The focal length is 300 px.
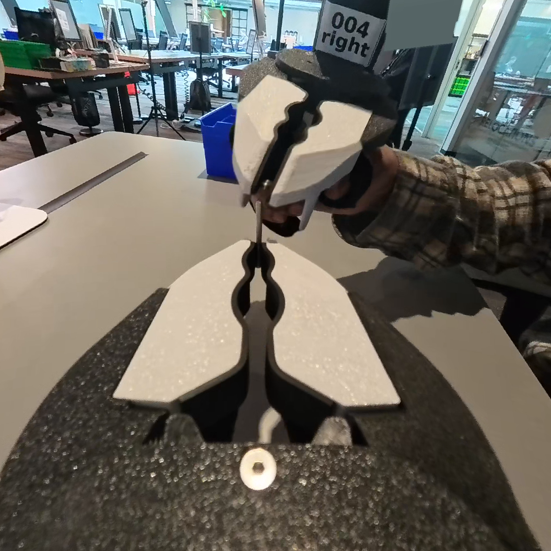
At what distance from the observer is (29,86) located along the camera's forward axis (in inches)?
78.03

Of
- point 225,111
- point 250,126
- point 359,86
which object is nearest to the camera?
point 250,126

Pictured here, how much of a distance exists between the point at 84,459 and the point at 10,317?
29.0cm

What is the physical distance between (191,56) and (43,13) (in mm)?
1554

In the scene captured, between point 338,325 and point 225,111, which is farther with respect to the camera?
point 225,111

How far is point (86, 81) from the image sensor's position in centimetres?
200.9

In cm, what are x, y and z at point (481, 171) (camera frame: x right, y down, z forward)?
(20.7, -10.7, 30.7)

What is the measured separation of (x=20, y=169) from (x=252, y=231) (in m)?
0.456

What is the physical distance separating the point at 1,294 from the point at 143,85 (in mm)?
5586

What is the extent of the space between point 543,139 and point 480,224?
3.348 meters

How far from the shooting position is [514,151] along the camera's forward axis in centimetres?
293.7

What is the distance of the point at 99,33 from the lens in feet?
10.858

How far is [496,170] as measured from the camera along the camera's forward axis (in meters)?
0.311

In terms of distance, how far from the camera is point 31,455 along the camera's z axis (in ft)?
0.174

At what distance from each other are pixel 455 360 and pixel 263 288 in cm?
19.5

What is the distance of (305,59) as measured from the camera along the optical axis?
0.182 m

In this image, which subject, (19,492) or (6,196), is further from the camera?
(6,196)

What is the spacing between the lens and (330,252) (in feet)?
1.332

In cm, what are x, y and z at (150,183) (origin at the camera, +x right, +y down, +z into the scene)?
(-22.7, -17.0, 52.2)

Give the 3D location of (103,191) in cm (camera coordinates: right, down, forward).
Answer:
(-28.7, -14.2, 47.4)

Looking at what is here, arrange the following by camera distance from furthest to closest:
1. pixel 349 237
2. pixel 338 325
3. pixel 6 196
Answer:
pixel 6 196, pixel 349 237, pixel 338 325

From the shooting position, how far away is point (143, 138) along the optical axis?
2.424 ft

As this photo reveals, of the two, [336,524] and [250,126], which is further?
[250,126]
